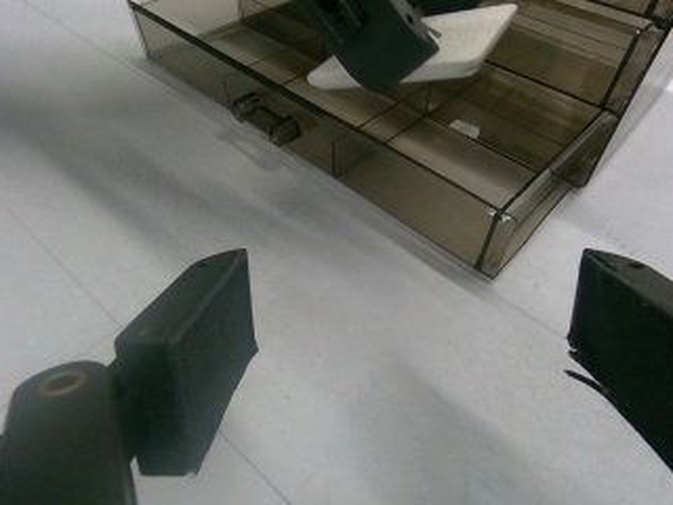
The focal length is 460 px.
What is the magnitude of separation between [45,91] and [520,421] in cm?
26.7

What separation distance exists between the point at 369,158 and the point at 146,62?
167 mm

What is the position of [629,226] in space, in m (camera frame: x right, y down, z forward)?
(0.125, -0.011, 0.184)

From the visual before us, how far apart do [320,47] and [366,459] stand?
0.713 feet

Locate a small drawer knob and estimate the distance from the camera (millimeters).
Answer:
[268, 118], 202 millimeters

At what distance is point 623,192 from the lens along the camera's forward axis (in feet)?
0.649

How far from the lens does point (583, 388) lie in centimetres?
13.7

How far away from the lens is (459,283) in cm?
16.4

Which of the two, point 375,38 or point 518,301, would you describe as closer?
point 375,38

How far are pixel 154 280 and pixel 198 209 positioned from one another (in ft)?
0.122

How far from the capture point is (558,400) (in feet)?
0.442

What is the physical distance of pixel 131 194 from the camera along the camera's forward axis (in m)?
0.194

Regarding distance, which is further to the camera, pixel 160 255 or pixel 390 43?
pixel 160 255

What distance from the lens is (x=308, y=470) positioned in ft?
0.404

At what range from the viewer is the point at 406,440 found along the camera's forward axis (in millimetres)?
128

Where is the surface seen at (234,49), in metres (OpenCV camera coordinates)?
(-0.060, -0.121, 0.276)

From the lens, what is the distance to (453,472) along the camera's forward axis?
0.400 feet

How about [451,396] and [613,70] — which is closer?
[451,396]
